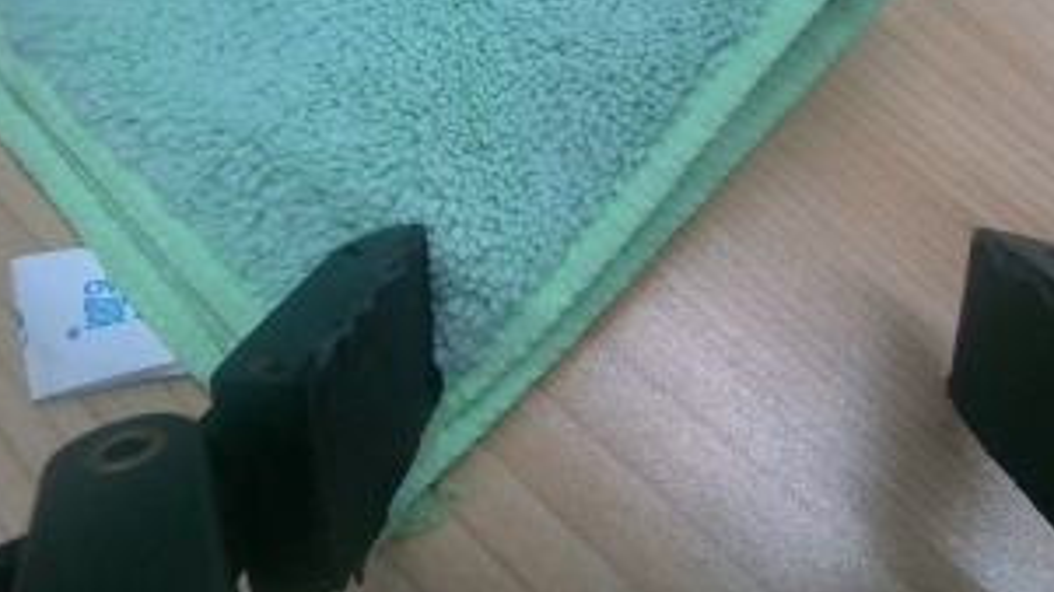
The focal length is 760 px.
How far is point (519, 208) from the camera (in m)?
0.091
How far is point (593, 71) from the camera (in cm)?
9.4
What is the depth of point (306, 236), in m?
0.093
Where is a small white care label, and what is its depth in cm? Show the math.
Pixel: (92, 345)
Endpoints: (80, 250), (104, 385)
Apparent size = √((104 - 80)² + (385 - 250)²) = 137 px
True size ≈ 1.9 cm
Distance = focal length · true size / apparent size = 760 · 1.9 / 137 = 10.5 cm
